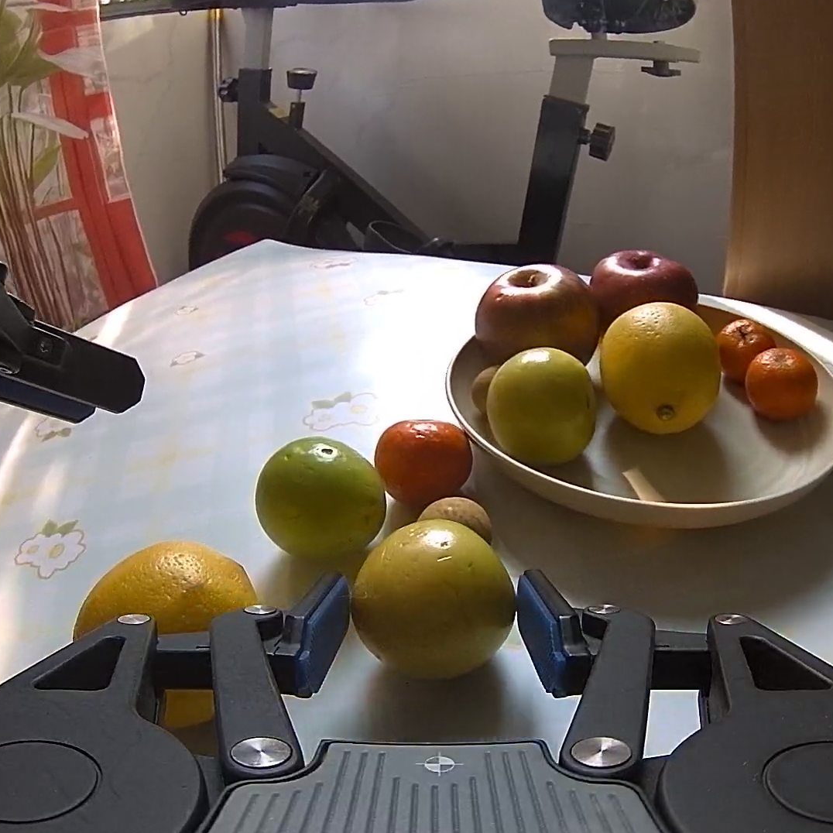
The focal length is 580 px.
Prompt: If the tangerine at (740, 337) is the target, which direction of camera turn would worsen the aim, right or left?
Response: Left

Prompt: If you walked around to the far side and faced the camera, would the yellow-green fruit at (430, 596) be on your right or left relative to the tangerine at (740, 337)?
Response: Right

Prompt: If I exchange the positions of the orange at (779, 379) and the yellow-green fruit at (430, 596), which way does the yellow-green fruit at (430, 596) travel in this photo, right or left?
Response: Right

